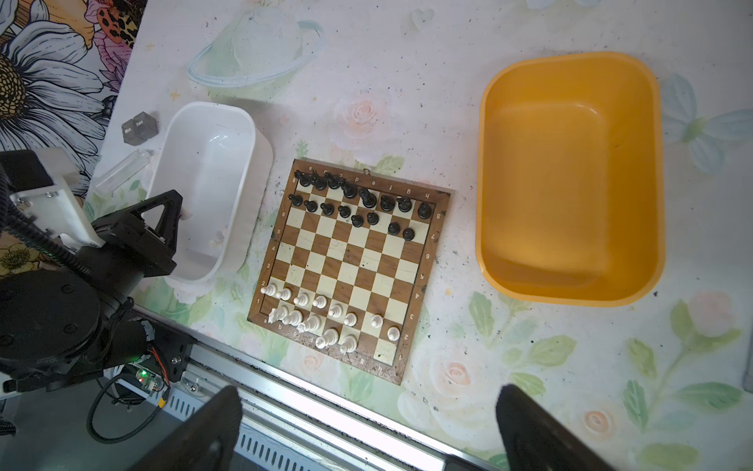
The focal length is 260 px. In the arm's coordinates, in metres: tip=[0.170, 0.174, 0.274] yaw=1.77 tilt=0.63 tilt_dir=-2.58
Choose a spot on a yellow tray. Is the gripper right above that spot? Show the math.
Yellow tray: at (572, 61)
Going straight down, the gripper lands at: (416, 315)
Gap right in the picture ≈ 0.173 m
Gap up in the picture ≈ 0.258 m
Picture right, in the arm's axes = (cos(yaw), sin(yaw)) = (cos(1.77), sin(1.77)) = (-0.198, 0.980)
Picture up, in the arm's axes = (-sin(yaw), cos(yaw)) = (-0.980, -0.198)
Move = gap right × picture right + gap up × picture up = 0.173 × (-0.198, 0.980) + 0.258 × (-0.980, -0.198) = (-0.287, 0.118) m
New position = tip + move = (0.170, 0.174) + (-0.287, 0.118) = (-0.117, 0.292) m
Distance to move = √((-0.287)² + 0.118²) = 0.310 m
Lined up (within 0.02 m)? 0.310 ≥ 0.02, so no
